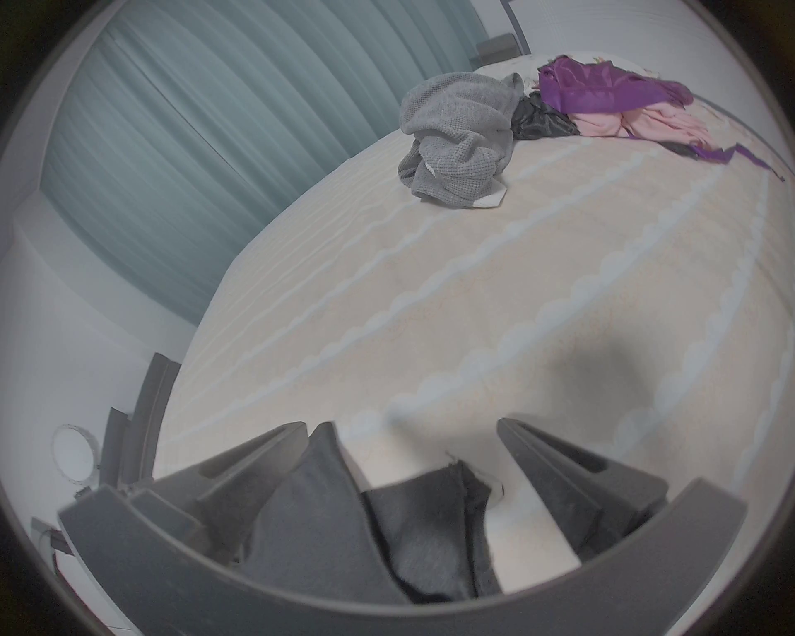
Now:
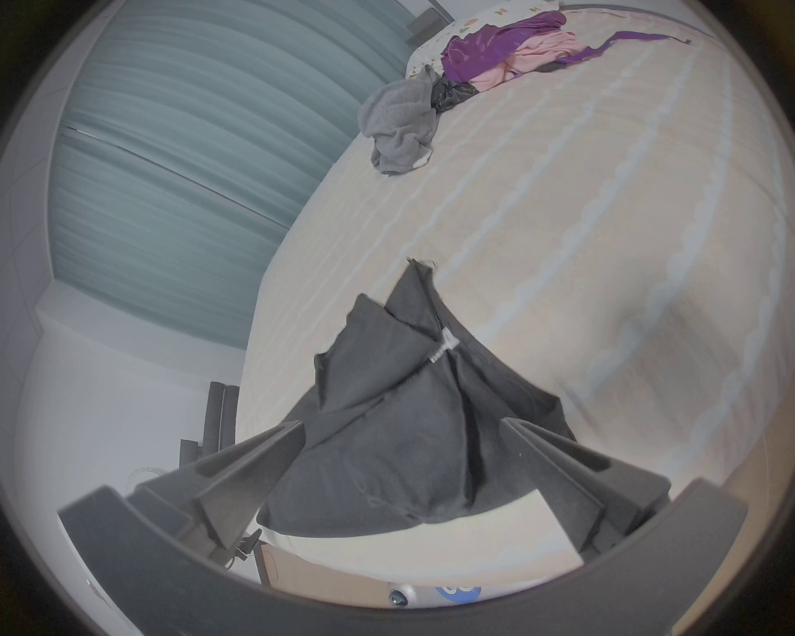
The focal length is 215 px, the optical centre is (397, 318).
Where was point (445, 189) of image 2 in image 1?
[544, 284]
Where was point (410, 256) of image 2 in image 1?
[445, 417]
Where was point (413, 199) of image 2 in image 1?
[466, 268]
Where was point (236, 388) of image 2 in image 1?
[177, 370]
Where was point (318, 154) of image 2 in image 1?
[337, 144]
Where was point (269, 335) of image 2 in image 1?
[208, 351]
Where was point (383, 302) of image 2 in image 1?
[364, 479]
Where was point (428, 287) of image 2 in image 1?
[474, 528]
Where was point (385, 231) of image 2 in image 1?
[397, 308]
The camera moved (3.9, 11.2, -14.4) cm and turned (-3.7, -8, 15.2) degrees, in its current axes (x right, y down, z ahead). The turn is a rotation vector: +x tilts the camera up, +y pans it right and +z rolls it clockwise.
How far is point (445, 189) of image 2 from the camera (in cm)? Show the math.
Same point in image 1: (544, 284)
Lens distortion: too large to triangulate
Depth ~ 25.0 cm
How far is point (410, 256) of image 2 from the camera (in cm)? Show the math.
Same point in image 1: (445, 417)
Lens distortion: small
With the camera's turn undone = (445, 417) rotated by (3.7, 8, -15.2) degrees = (499, 385)
Disparity in y = 385 - 256 = 129 px
Pixels from centre = 385 - 318 = 67 px
Depth = (focal length * move down - pixels from centre * move ahead) / disparity = (215 * 11.2 - 67 * (-14.4)) / 129 = (2408 - (-964.8)) / 129 = 3372.8 / 129 = 26.1 cm
